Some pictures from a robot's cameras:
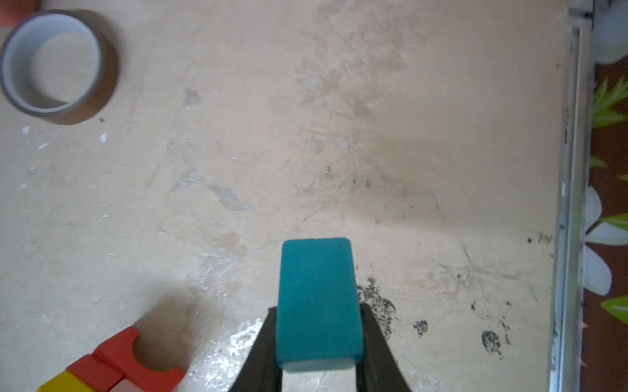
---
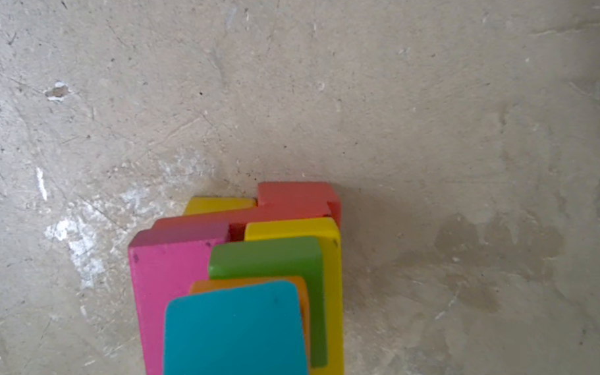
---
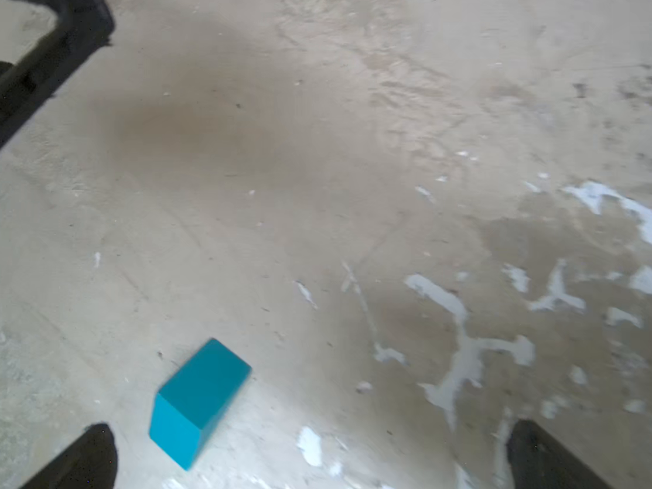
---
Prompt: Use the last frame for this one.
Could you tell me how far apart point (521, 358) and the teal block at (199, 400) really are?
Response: My estimate is 16.4 cm.

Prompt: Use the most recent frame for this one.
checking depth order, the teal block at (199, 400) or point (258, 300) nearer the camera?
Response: the teal block at (199, 400)

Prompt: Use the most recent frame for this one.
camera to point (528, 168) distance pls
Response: Its depth is about 23.3 cm.

